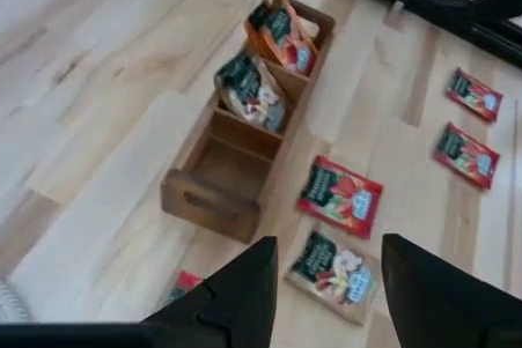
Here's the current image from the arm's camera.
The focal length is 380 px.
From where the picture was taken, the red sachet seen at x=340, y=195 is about 36.1 centimetres away.
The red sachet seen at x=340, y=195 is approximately 7.1 centimetres in width.
